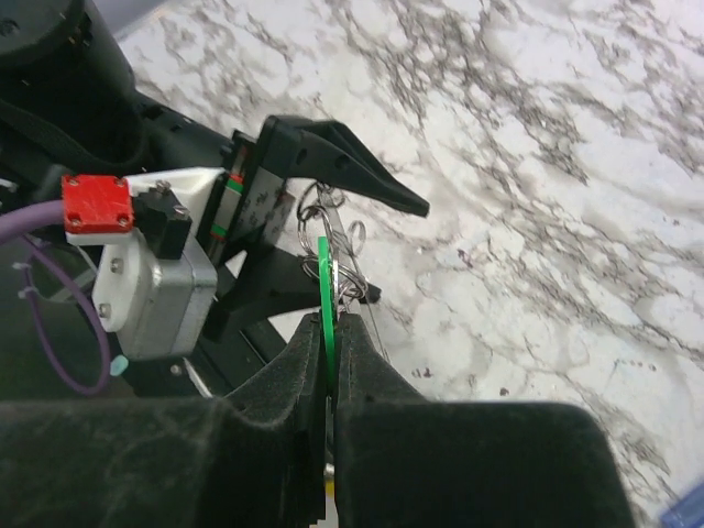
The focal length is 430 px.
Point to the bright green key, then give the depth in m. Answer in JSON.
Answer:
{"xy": [326, 281], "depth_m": 0.122}

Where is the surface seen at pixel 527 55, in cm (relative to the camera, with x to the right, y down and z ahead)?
(22.0, -27.0, 54.5)

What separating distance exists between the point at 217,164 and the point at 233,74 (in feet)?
1.33

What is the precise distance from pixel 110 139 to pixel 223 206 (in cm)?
6.4

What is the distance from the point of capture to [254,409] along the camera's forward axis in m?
0.07

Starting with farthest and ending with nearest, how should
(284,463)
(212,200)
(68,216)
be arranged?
1. (212,200)
2. (68,216)
3. (284,463)

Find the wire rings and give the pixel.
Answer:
(336, 248)

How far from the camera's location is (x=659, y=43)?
0.54 metres

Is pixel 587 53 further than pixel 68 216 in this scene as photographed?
Yes

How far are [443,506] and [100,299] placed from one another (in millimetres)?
163

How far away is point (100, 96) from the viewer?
18.0 centimetres

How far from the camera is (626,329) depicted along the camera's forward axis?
45.0cm

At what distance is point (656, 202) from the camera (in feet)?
1.59

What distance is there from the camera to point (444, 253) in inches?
18.89

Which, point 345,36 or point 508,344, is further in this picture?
point 345,36

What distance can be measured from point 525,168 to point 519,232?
8.1 cm

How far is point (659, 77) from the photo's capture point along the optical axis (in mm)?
529

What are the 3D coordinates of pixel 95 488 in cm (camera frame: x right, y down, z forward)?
(-1.8, 1.5, 2.9)

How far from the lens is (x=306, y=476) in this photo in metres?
0.06
